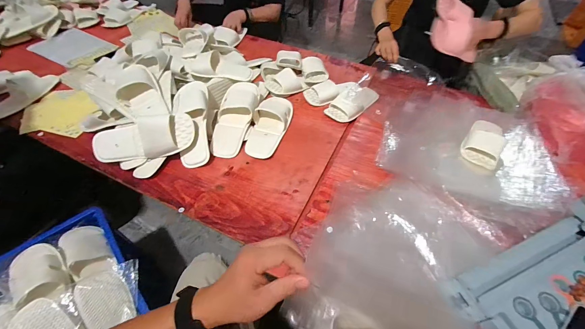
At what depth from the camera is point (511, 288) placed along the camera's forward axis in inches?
21.26

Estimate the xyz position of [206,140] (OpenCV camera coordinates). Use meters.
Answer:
(-0.255, -0.072, 0.788)

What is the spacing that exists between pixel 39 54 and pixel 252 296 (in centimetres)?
143.3

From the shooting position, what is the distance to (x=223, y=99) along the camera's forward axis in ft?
2.905

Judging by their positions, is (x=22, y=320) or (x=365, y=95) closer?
(x=22, y=320)

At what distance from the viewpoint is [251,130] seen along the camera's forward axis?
87.5 centimetres

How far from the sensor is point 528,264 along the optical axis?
0.573m

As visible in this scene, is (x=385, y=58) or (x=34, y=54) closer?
(x=385, y=58)

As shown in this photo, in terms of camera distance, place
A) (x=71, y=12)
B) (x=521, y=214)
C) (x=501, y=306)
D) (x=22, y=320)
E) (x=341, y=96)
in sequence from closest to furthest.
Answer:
(x=501, y=306)
(x=22, y=320)
(x=521, y=214)
(x=341, y=96)
(x=71, y=12)

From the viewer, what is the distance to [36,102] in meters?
0.947

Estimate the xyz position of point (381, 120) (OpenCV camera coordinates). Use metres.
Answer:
(0.307, -0.153, 0.919)

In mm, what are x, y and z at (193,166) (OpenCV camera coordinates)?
(-291, 4, 782)

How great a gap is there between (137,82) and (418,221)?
0.901 m

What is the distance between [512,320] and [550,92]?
0.778 meters

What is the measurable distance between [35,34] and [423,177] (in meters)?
1.651

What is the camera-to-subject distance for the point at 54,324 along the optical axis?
59.4 cm

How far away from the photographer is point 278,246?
12.39 inches

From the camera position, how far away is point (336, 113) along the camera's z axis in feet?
3.071

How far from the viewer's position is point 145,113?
0.830 metres

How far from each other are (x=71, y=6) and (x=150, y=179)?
3.872 feet

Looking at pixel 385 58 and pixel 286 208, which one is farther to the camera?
pixel 385 58

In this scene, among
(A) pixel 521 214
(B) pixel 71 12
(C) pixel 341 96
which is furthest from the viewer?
(B) pixel 71 12

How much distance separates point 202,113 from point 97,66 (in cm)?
57.8
